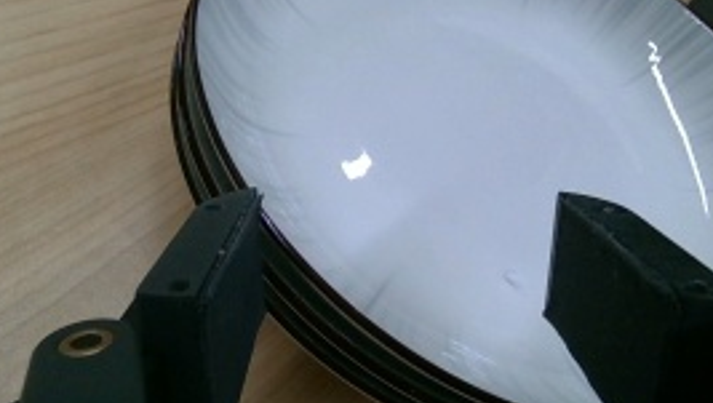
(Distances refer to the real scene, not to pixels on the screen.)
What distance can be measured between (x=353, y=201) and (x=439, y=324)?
0.120ft

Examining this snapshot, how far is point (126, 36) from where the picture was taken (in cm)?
18.2

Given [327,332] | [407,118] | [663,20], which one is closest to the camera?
[327,332]

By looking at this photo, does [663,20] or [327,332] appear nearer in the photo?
[327,332]

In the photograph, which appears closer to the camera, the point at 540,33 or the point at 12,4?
the point at 12,4

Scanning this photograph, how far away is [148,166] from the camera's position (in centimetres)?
15.9

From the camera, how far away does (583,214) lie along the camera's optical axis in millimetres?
84

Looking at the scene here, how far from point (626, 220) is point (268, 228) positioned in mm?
54

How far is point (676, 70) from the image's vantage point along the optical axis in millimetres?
195

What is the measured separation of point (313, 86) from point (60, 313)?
0.278 feet

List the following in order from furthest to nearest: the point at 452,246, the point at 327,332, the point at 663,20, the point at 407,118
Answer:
the point at 663,20 > the point at 407,118 > the point at 452,246 > the point at 327,332

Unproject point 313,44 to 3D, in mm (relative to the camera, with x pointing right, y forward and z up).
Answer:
(-12, 165, 45)

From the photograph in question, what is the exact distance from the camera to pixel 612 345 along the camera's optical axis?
3.04 inches

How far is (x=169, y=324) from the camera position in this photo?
66mm

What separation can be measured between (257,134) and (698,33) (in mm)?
155

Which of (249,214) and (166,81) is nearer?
(249,214)

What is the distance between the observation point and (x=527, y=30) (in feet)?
0.662

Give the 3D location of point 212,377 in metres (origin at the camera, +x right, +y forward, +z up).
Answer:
(-0.017, 0.068, -0.021)

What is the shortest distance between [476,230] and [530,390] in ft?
0.168

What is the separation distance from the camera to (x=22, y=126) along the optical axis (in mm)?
153

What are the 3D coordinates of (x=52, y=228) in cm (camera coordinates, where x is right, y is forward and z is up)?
(-7.4, 14.1, -0.7)

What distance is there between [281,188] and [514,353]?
64mm

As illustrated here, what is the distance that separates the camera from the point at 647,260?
0.073 meters
